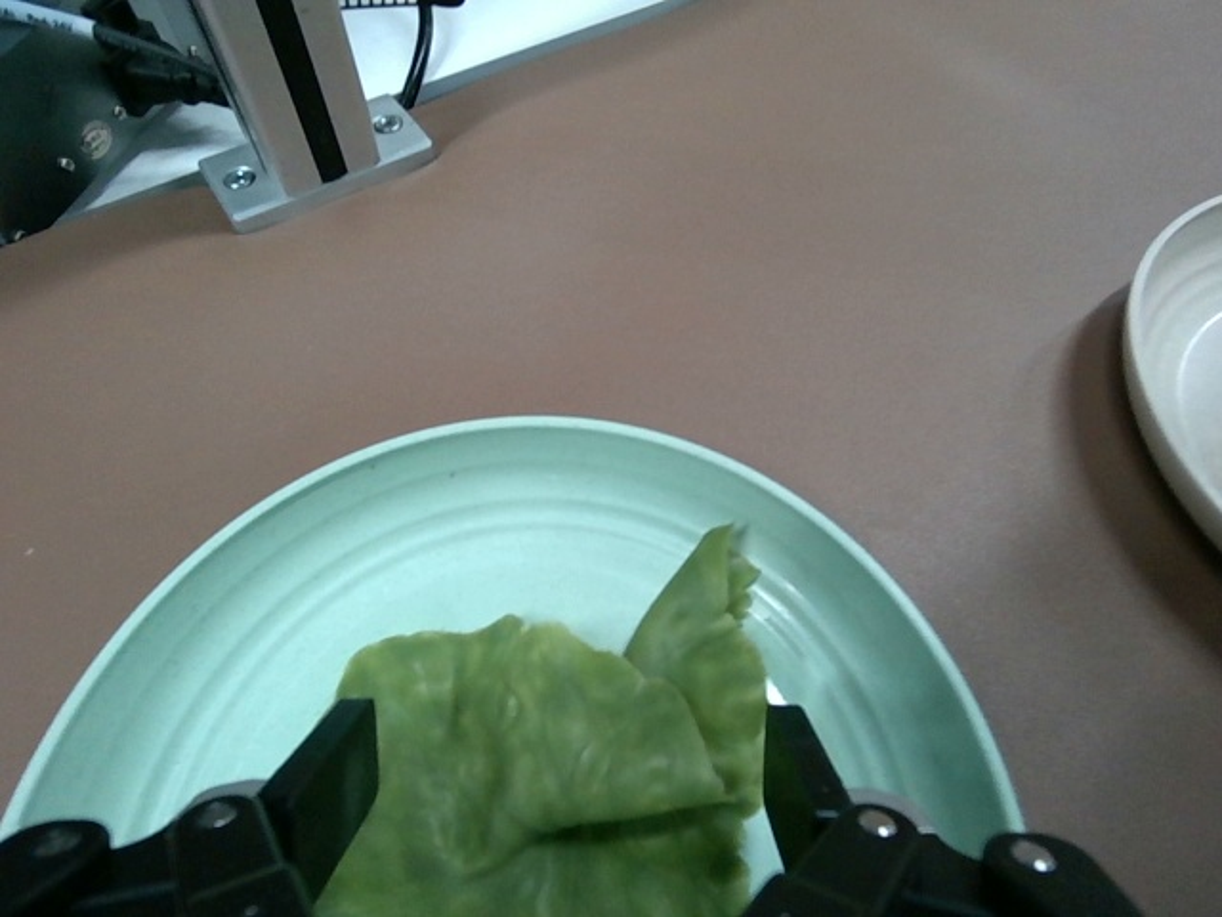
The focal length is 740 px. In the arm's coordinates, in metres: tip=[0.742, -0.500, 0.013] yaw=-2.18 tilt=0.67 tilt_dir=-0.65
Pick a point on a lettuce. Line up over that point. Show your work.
Lettuce: at (554, 763)
Spot straight below the gripper: (570, 746)
Gap right in the image ≈ -0.003 m
Gap up in the image ≈ -0.006 m
Image right, in the arm's axes = (cos(yaw), sin(yaw)) = (cos(-2.18), sin(-2.18)) = (-0.572, -0.820)
Image up, in the arm's axes = (-sin(yaw), cos(yaw)) = (0.820, -0.572)
Move = gap right × image right + gap up × image up = -0.003 × (-0.572, -0.820) + (-0.006) × (0.820, -0.572) = (-0.003, 0.006) m
New position = tip + move = (0.742, -0.500) + (-0.003, 0.006) = (0.739, -0.494) m
Distance to move = √((-0.003)² + 0.006²) = 0.007 m
Lined up to begin with (within 0.02 m)? 0.007 < 0.02, so yes
